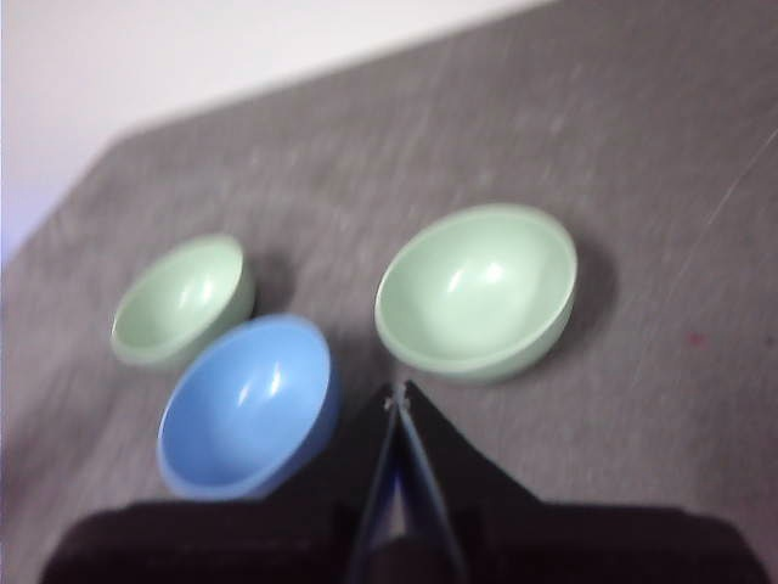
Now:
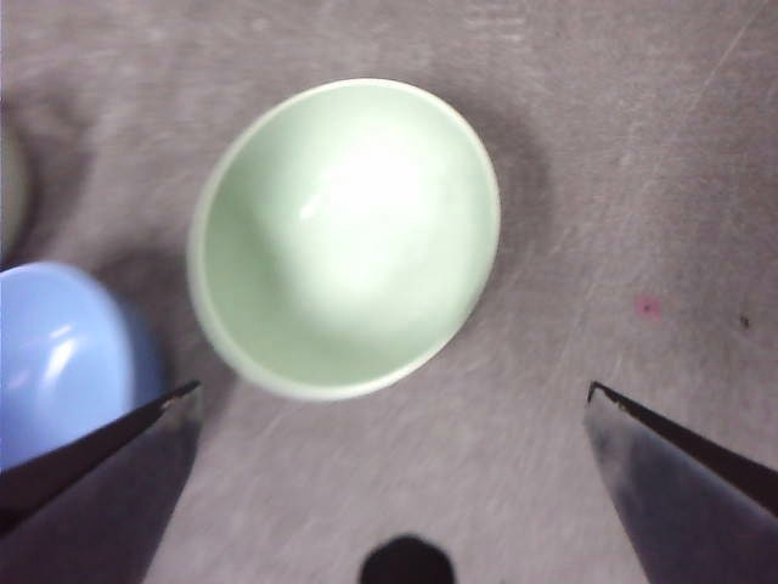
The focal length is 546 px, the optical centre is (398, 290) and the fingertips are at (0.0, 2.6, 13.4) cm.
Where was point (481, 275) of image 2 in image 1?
[564, 310]
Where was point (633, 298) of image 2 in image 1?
[684, 335]
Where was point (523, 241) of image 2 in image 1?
[599, 309]
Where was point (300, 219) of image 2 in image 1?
[441, 300]
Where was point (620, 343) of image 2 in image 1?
[678, 363]
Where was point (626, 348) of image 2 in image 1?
[683, 366]
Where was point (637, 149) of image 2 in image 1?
[674, 250]
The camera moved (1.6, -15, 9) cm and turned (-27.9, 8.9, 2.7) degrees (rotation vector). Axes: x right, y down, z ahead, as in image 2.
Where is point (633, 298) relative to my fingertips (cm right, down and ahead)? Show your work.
Match in image 1: (684, 335)
Lens distortion: small
Corrected for the turn = (684, 335) rotated by (27.9, -8.9, -2.7) degrees = (597, 50)
Shift in y = 50 - 298 = -248 px
Pixels from centre = 50 - 290 = -240 px
Depth = (focal length * move down - pixels from centre * move ahead) / shift = (546 * (-15) - (-240) * 9) / (-248) = (-8190 - (-2160)) / (-248) = -6030 / (-248) = 24.3 cm
Right of the camera = (x - centre x) * depth / focal length = (633 - 398) * 24.3 / 546 = 10.5 cm
Down from the camera = (y - centre y) * depth / focal length = (298 - 290) * 24.3 / 546 = 0.4 cm
From the fingertips = (right, down, depth) - fingertips = (10.5, 0.4, 24.3) - (0.0, 2.6, 13.4) = (10.5, -2.2, 10.9) cm
Between the fingers? no
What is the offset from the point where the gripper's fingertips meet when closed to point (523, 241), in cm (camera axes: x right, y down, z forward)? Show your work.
Match in image 1: (599, 309)
Lens distortion: small
Corrected for the turn = (599, 309) rotated by (27.9, -8.9, -2.7) degrees = (517, 22)
Shift in y = 22 - 241 = -219 px
Pixels from centre = 22 - 290 = -268 px
Depth = (focal length * move down - pixels from centre * move ahead) / shift = (546 * (-15) - (-268) * 9) / (-219) = (-8190 - (-2412)) / (-219) = -5778 / (-219) = 26.4 cm
Right of the camera = (x - centre x) * depth / focal length = (523 - 398) * 26.4 / 546 = 6.0 cm
Down from the camera = (y - centre y) * depth / focal length = (241 - 290) * 26.4 / 546 = -2.4 cm
From the fingertips = (right, down, depth) - fingertips = (6.0, -2.4, 26.4) - (0.0, 2.6, 13.4) = (6.0, -5.0, 13.0) cm
Between the fingers? no
